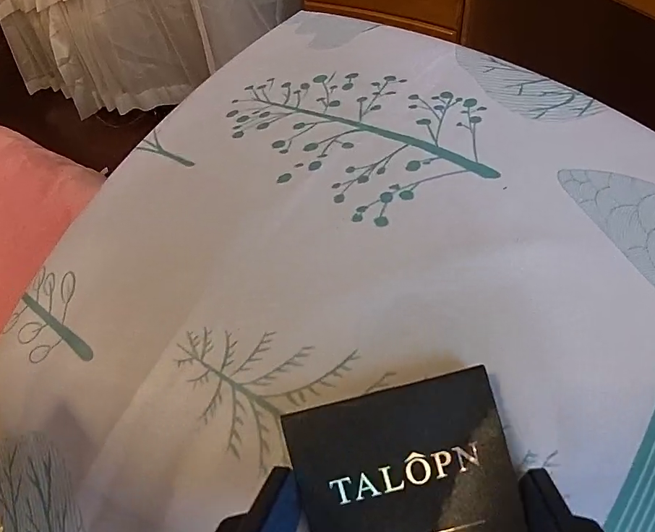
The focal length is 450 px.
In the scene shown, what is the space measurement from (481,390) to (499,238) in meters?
0.06

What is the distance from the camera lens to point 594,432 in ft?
0.36

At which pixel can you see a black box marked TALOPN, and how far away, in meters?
(416, 507), 0.101 meters

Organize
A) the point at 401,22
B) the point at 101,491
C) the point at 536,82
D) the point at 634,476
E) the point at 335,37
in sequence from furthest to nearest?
the point at 401,22 → the point at 335,37 → the point at 536,82 → the point at 101,491 → the point at 634,476

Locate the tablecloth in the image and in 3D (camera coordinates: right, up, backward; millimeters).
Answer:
(336, 268), at (3, -1, -150)

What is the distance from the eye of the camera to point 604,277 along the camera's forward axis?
0.436 ft

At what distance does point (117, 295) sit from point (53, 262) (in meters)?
0.05

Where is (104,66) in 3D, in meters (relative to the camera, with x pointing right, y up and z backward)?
(-0.672, 0.616, -1.097)

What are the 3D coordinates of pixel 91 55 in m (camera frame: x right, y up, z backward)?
(-0.708, 0.647, -1.063)

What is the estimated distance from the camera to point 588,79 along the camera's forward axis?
56.6 cm

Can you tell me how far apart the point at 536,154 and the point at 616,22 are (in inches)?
20.76

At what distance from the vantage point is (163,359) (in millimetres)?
146

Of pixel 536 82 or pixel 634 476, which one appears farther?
pixel 536 82

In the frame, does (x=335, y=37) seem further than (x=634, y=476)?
Yes

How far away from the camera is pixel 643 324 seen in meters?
0.12

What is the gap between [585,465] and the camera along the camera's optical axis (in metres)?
0.10

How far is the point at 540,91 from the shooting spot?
0.600 feet

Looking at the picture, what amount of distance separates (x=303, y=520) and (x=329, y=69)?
19.6 cm

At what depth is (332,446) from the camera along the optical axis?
11.3 cm
